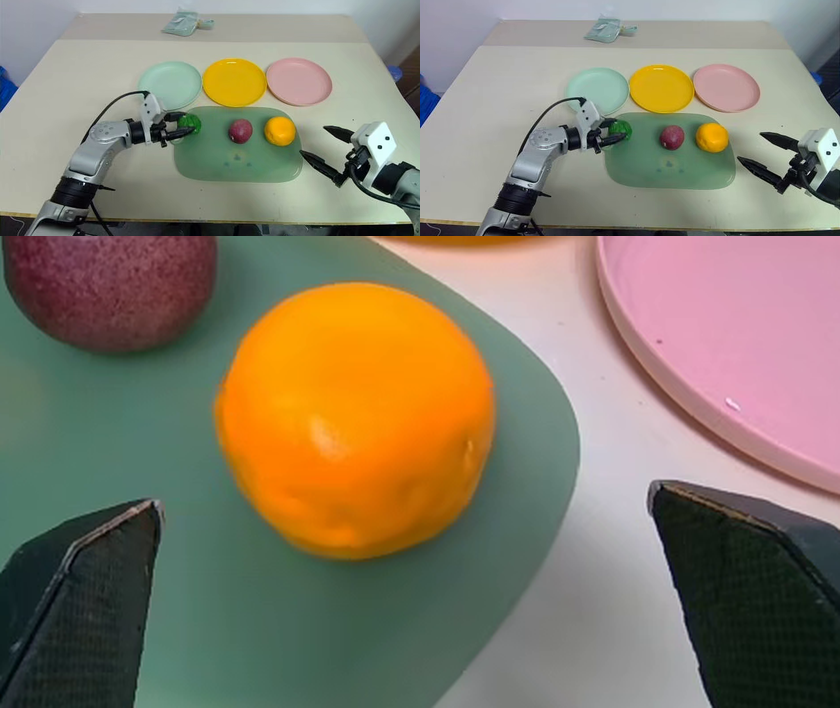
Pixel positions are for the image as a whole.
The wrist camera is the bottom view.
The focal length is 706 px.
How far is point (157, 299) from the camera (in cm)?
20.9
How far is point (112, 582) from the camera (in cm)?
8.1
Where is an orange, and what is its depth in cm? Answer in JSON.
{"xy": [354, 418], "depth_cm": 16.2}
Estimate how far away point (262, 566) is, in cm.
19.8
